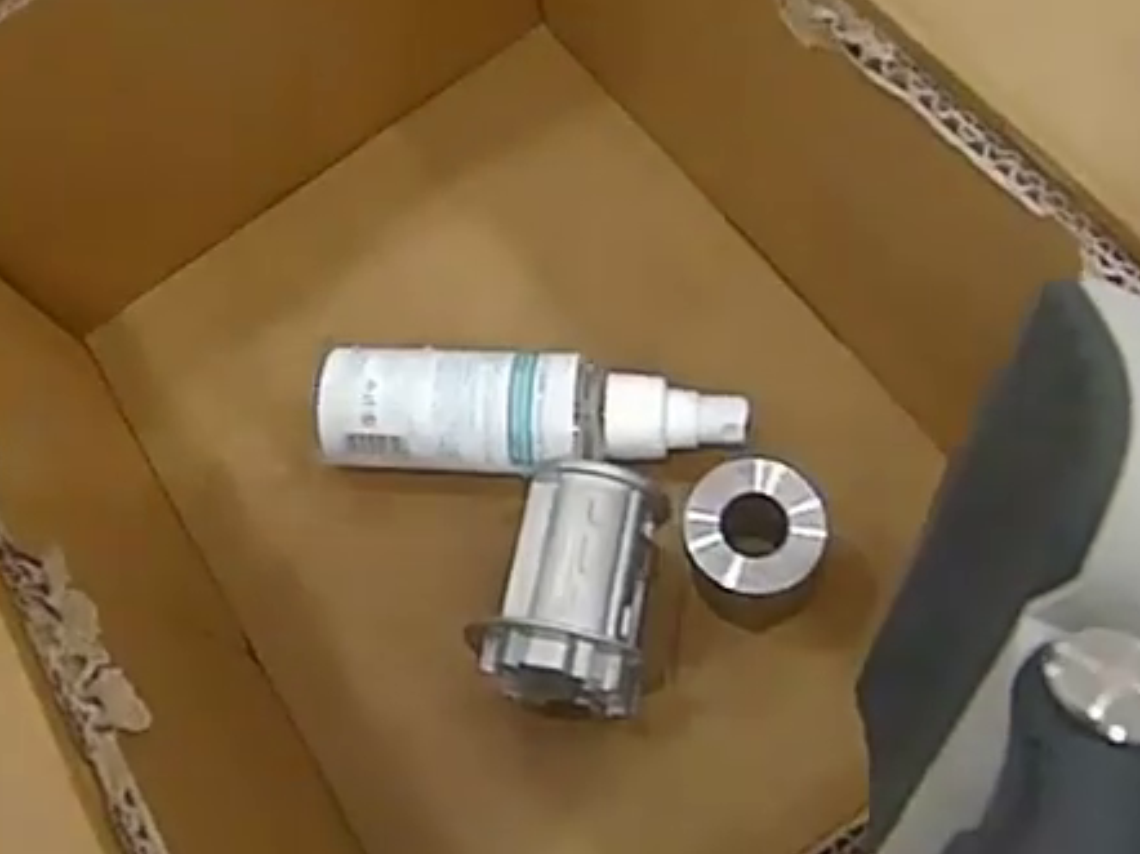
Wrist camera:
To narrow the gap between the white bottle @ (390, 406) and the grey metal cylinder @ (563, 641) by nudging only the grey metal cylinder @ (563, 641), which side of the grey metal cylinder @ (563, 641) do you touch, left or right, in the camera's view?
right
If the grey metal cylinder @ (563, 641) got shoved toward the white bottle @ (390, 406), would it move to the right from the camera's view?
no
